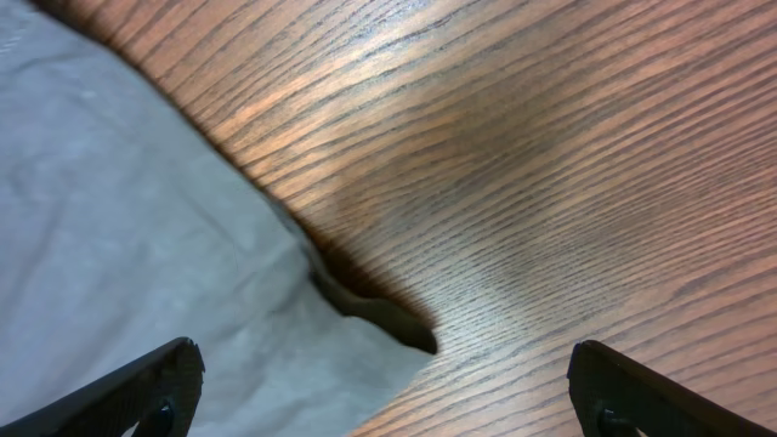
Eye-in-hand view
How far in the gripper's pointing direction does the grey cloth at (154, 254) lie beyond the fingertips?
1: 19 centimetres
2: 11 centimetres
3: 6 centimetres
2
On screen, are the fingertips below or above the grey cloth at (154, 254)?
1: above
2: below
2
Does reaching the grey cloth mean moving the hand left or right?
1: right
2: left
2
